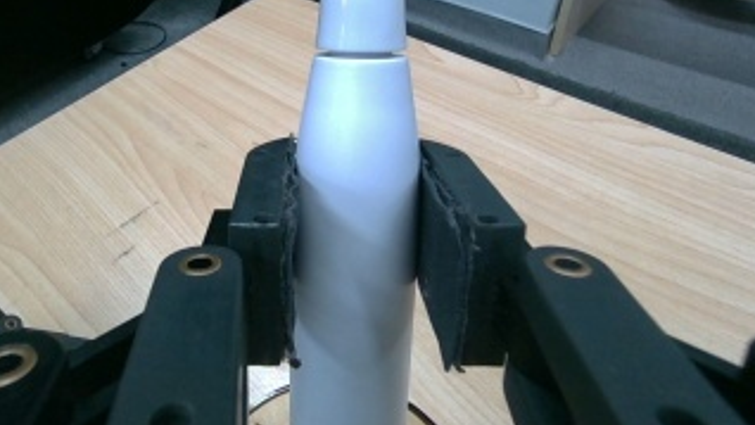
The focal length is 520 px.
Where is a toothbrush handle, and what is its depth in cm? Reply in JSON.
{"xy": [357, 210], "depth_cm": 8.7}
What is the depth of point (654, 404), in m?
0.048
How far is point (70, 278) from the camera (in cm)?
30.7
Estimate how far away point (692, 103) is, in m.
1.184
